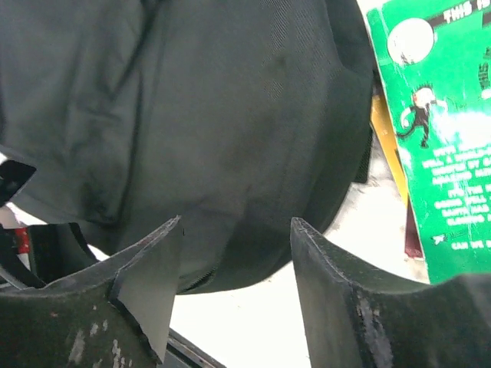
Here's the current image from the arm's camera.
Q1. For the next grasp on the bag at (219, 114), shift left or shift right?
A1. left

Q2. Forward gap along the tool axis between gripper tips and the bag, in centimetres? No need to be exact. Leave out the unit.
A2. 11

Q3. I need to center on the green book. Shift left or right?
A3. right

Q4. In the approach direction, what's the distance between the fingertips and the green book, in centimetres? No need to be exact. Leave out the unit.
A4. 8

